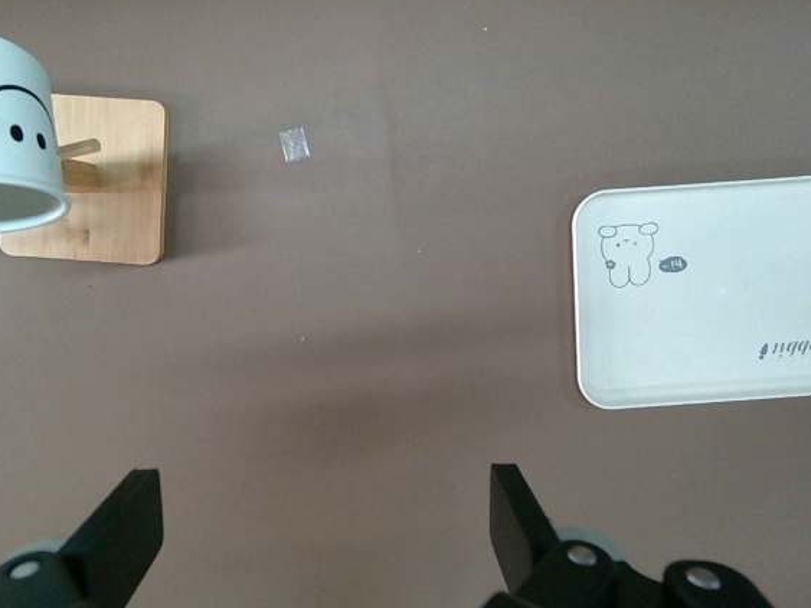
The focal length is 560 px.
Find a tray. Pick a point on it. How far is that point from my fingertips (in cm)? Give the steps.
Where the fingertips would meet: at (329, 479), depth ≈ 16.4 cm
Tray: at (697, 277), depth ≈ 55.6 cm
Forward = object depth − fingertip depth = 55.6 − 16.4 = 39.2 cm
Right of the fingertips ≈ 34.5 cm
Down from the fingertips ≈ -5.3 cm
Total distance = √(forward² + right² + down²) = √(39.2² + 34.5² + (-5.3)²) = 52.5 cm
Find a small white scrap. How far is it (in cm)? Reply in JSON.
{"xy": [294, 143], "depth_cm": 55.2}
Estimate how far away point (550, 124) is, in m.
0.55
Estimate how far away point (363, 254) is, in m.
0.56
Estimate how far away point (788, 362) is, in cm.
56.2
